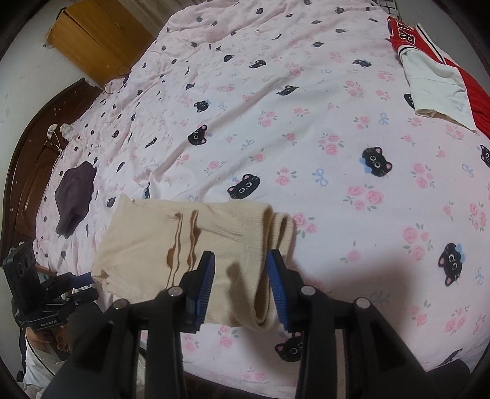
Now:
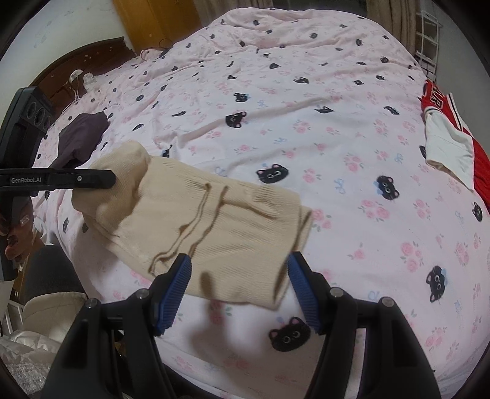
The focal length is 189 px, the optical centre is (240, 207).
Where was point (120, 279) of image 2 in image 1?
hidden
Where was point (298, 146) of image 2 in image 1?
[266, 145]
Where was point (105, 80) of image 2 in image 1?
[81, 125]
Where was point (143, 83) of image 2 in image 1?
[116, 117]
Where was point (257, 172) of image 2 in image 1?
[228, 190]
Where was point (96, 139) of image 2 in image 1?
[89, 189]
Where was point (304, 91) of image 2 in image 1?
[263, 75]
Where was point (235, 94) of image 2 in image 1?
[195, 104]
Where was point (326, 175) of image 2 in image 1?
[302, 170]
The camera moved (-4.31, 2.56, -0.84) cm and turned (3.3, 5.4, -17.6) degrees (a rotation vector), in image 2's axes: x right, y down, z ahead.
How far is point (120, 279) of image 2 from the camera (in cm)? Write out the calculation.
Same point in image 1: hidden, so can't triangulate
Depth: about 16.7 cm
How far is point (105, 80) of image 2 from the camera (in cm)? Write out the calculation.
Same point in image 1: (81, 125)
Lens distortion: too large to triangulate
Depth: about 81.1 cm
